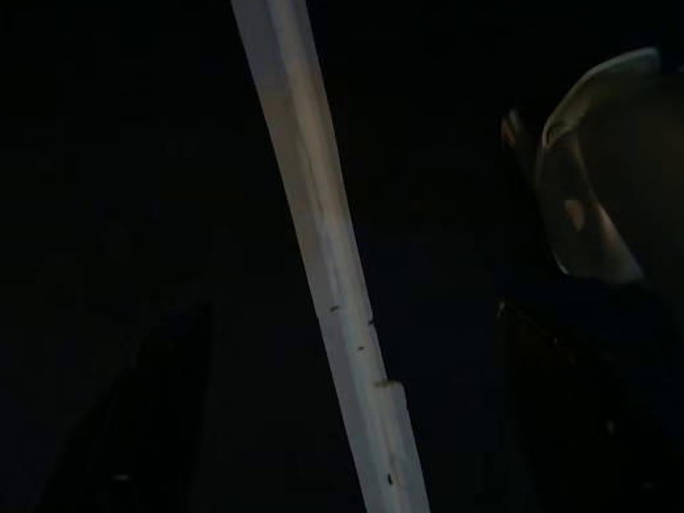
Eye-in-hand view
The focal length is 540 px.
[request] nearer the camera? pixel [356, 159] or pixel [379, 486]
[reply] pixel [356, 159]
[request] Find the depth of pixel [335, 293]. Measure in cm. Just the number.
[reply] 53.1
[request] So how far away from us is pixel [420, 475] in this picture (cm)? Just the number.
[reply] 57.9
[request] Find the depth of pixel [441, 508]. Measure in cm. Just the number.
[reply] 58.7
[request] Is the separation between pixel [412, 436] and the camera under 40 centimeters?
[reply] no
